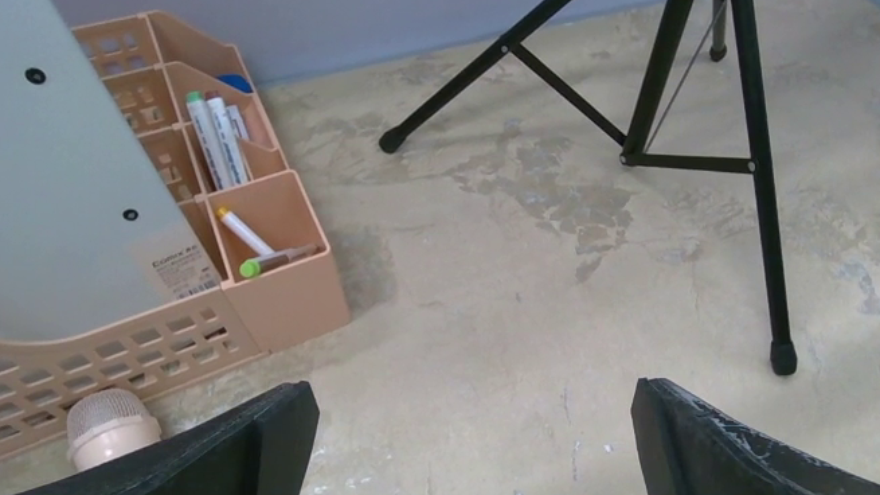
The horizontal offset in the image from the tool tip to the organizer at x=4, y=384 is 0.281 meters left.
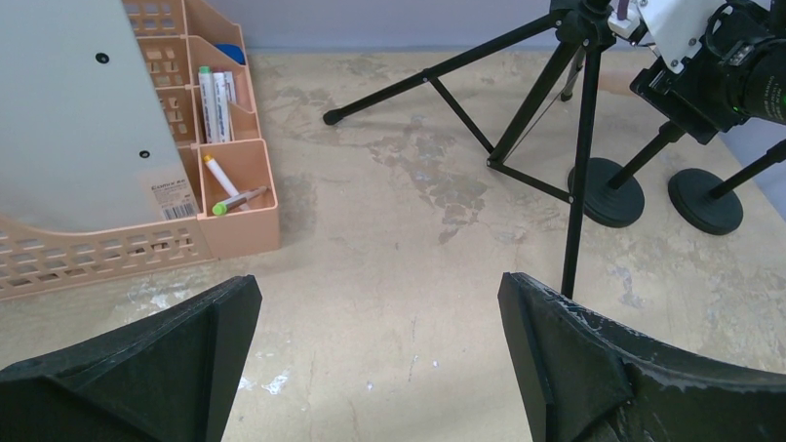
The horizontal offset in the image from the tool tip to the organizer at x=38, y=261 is 0.298 meters left.
